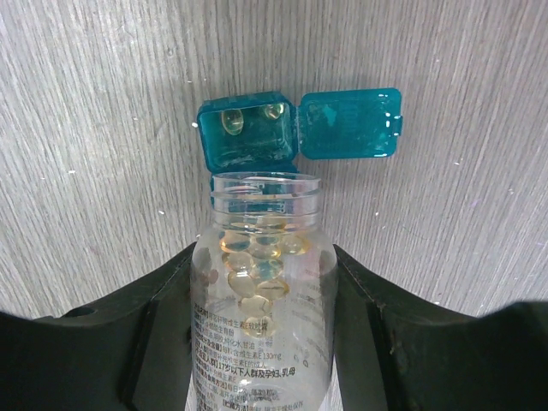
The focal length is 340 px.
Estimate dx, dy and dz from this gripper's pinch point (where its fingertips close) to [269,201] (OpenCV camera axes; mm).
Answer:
(2, -20, -49)

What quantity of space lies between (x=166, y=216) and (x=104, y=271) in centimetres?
5.0

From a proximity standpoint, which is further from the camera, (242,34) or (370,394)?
(242,34)

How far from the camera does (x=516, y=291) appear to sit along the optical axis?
0.255 metres

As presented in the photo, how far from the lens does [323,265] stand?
0.349ft

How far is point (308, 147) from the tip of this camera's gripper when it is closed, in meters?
0.048

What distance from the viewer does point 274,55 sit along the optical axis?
0.469 ft

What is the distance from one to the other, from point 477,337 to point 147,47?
0.144 meters

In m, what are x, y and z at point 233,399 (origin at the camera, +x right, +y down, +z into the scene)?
(-0.011, 0.056, 0.098)

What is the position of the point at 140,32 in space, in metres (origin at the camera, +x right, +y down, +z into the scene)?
(-0.050, -0.069, 0.131)

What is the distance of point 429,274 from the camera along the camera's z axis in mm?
229

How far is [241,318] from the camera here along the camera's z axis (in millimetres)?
97

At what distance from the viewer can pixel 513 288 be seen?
9.96 inches

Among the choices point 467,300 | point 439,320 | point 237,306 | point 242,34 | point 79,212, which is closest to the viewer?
point 439,320

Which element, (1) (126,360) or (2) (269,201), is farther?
(2) (269,201)

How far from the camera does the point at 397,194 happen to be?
0.626 feet

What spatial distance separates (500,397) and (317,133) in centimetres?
11.2

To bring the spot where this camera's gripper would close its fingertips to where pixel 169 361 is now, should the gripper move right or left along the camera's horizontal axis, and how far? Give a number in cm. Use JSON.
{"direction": "left", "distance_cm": 2.6}

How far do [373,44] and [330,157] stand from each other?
0.055 metres

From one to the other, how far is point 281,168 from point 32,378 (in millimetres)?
115

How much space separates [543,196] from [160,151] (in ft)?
0.754

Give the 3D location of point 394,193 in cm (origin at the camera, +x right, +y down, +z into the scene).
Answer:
(7.1, -0.9, 19.0)

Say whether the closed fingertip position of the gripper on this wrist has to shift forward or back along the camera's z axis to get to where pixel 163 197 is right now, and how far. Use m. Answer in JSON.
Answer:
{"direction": "forward", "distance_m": 0.019}

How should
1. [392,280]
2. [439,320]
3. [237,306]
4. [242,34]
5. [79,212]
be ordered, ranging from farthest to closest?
1. [392,280]
2. [79,212]
3. [242,34]
4. [237,306]
5. [439,320]

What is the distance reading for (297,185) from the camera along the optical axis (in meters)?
0.103

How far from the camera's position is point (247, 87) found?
0.148 meters

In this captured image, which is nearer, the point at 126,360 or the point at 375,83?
the point at 126,360
